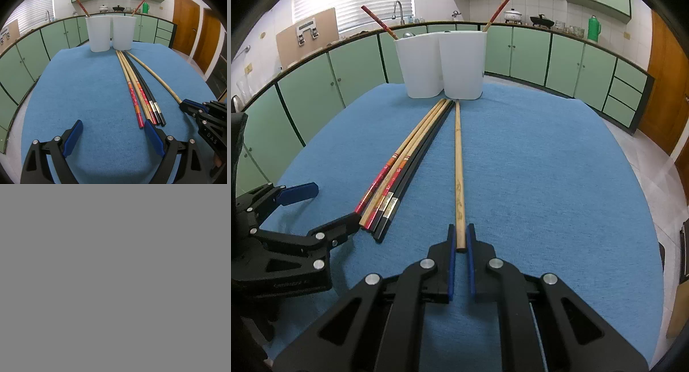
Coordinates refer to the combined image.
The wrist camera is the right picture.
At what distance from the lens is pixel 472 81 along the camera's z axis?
246 mm

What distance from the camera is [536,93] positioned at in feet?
1.01

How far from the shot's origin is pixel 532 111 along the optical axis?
9.71 inches

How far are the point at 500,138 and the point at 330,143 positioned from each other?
0.26m

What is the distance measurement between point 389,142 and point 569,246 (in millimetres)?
224

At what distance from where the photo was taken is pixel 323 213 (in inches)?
5.55

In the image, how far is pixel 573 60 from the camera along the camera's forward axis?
3.803 feet

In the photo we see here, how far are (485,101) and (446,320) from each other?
0.969 ft

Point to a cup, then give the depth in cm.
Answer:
[462, 66], 22.3 cm

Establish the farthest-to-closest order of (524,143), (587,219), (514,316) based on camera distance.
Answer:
(524,143) > (587,219) > (514,316)

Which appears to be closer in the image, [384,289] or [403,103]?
[384,289]

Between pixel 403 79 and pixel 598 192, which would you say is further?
pixel 403 79

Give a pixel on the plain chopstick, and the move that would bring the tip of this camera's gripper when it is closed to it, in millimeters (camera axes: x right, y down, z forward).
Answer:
[458, 161], offset (-3, -62, 40)

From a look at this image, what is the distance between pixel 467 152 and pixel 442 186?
5.2cm

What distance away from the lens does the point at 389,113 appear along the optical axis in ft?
0.85

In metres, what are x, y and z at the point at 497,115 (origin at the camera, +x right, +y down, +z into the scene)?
(0.052, -0.105, 0.237)

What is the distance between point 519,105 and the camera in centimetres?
26.2

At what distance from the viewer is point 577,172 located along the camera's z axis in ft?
0.53

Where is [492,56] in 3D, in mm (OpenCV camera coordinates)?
(404, -1663, 1758)
